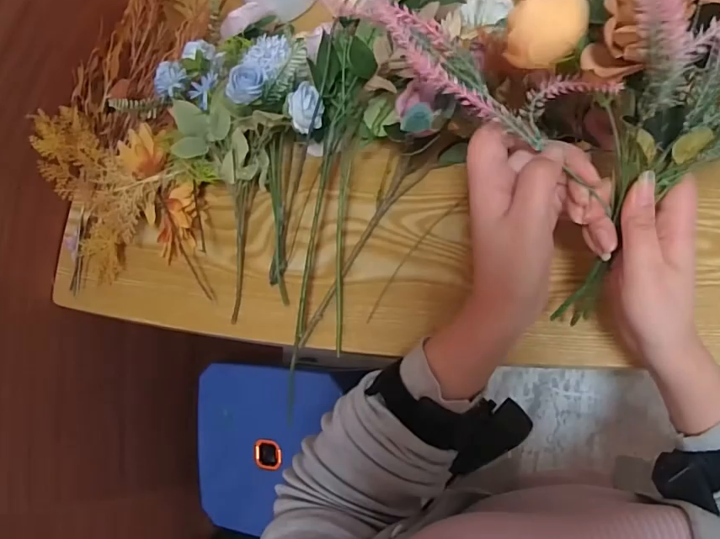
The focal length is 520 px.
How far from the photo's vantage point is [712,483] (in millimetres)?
288

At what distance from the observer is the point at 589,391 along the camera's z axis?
526mm

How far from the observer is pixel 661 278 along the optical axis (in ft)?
0.868

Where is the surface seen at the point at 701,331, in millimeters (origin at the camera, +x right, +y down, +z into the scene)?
(283, 57, 364)

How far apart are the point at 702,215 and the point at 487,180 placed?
0.245m

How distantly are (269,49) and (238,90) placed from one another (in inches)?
2.19

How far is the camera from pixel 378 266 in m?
0.470

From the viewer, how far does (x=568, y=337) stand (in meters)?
0.396

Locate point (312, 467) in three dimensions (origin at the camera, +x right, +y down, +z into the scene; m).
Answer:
(-0.045, 0.144, 0.366)

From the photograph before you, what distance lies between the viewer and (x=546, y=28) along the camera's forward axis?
212mm

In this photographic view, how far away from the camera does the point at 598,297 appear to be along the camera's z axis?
350 millimetres

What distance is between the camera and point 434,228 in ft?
1.508

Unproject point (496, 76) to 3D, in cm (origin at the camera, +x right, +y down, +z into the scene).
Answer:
(9.7, -14.7, 36.4)

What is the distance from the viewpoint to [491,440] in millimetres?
347
